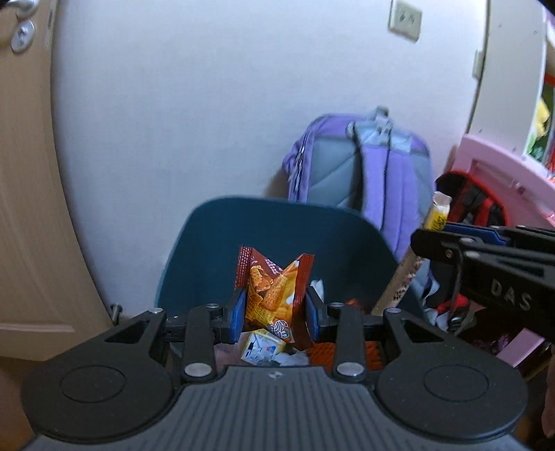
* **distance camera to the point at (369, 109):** 49.8 cm.
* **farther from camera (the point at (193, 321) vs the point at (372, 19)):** The point at (372, 19).
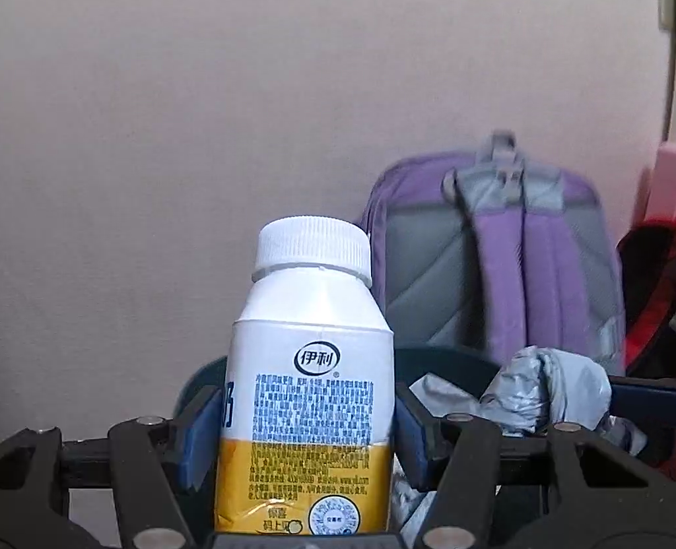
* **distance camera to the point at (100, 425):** 61.8 cm.
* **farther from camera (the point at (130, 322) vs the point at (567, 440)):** The point at (130, 322).
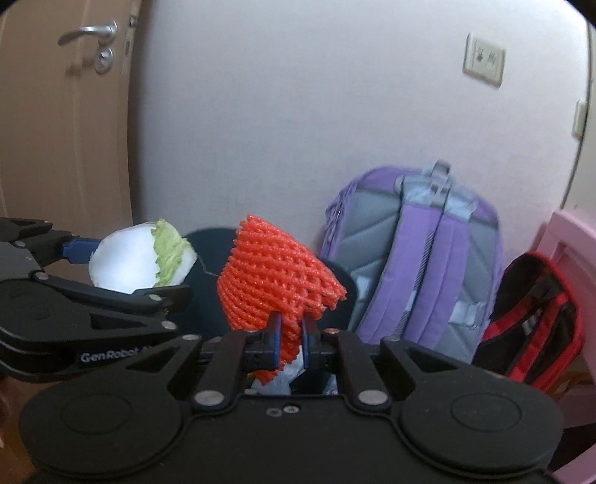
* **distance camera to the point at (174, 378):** 6.5 cm.
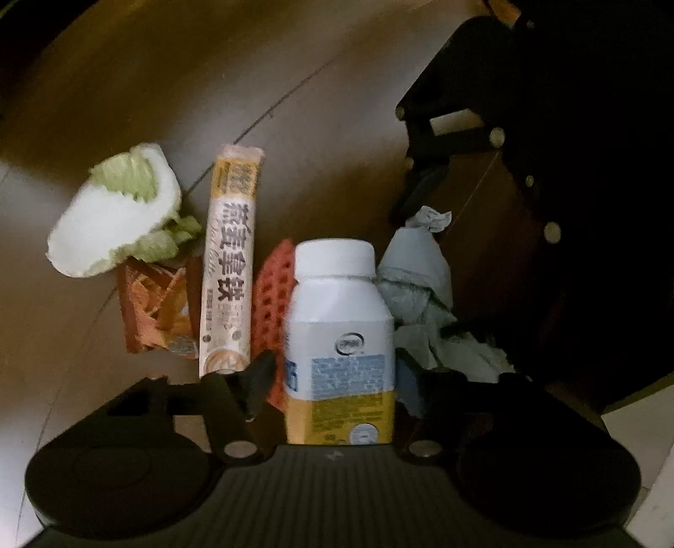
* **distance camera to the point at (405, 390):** 11.3 cm.
